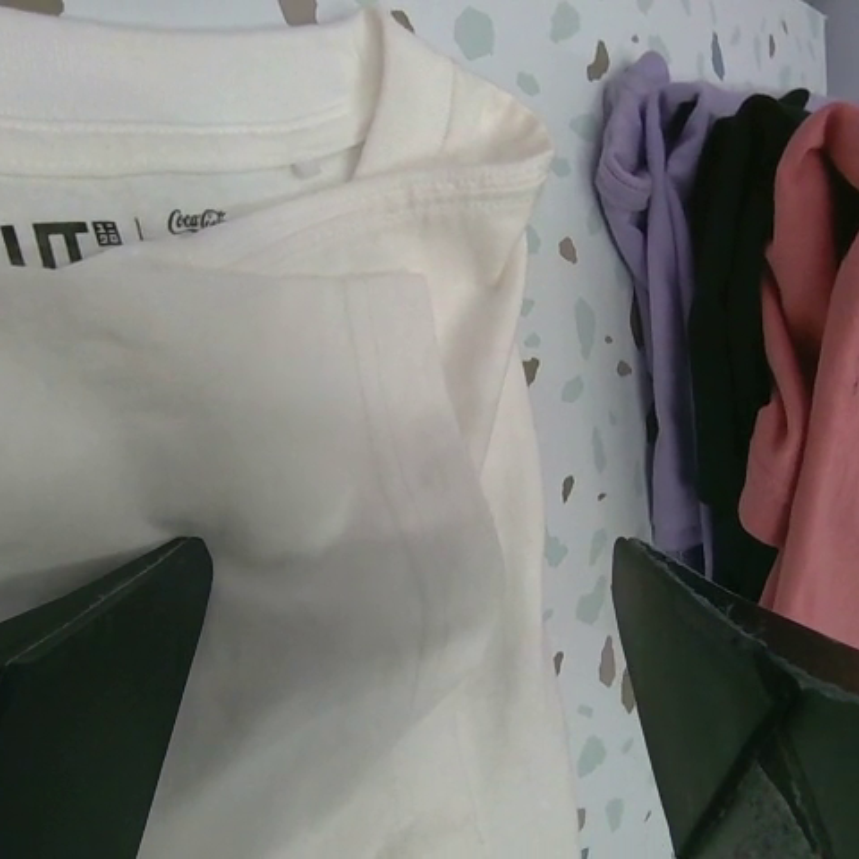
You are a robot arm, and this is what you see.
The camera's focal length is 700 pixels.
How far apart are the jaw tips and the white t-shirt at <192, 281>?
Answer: About 70 millimetres.
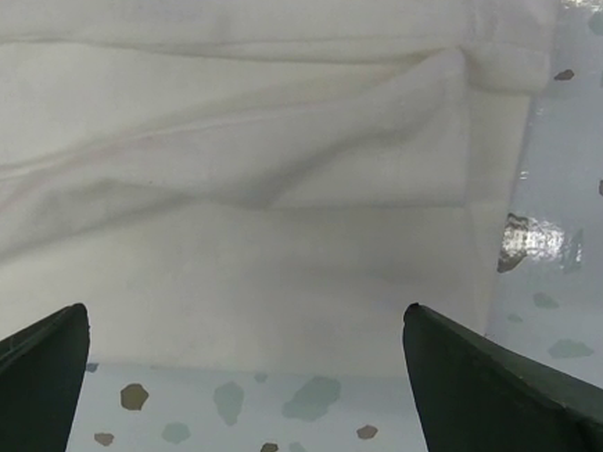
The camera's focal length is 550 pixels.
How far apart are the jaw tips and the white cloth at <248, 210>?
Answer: About 61 millimetres.
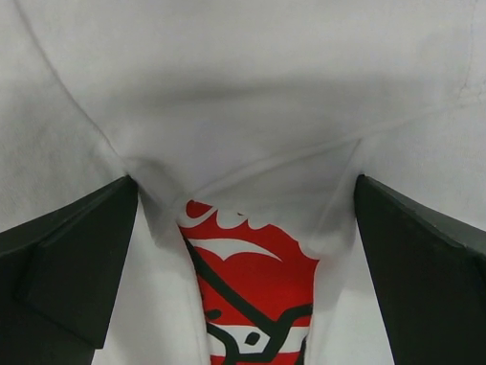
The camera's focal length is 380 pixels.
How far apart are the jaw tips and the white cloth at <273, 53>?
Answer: About 53 millimetres.
